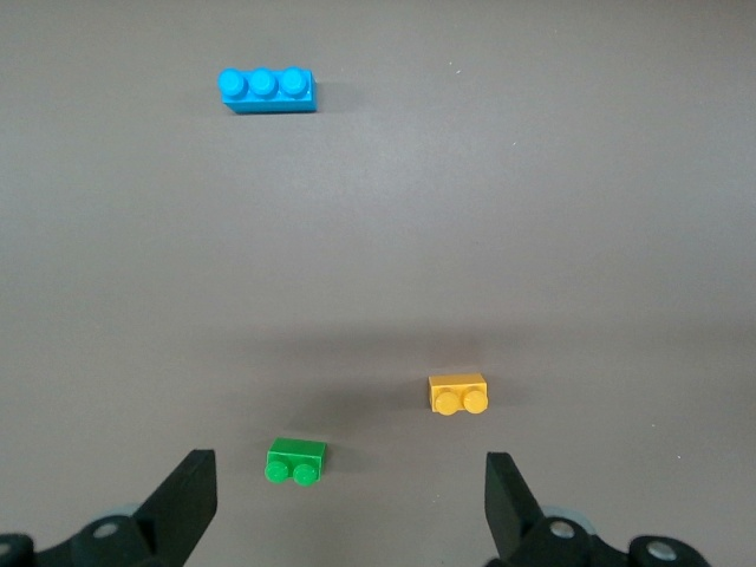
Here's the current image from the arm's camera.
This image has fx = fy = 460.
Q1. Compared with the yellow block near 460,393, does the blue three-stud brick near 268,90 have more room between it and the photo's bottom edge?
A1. yes

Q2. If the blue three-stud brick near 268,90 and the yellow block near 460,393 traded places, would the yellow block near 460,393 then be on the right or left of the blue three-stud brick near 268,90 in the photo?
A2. left

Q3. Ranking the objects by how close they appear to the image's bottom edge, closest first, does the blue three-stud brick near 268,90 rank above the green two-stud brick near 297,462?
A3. no

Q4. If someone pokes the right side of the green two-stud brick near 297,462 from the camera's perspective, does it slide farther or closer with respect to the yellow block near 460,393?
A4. farther

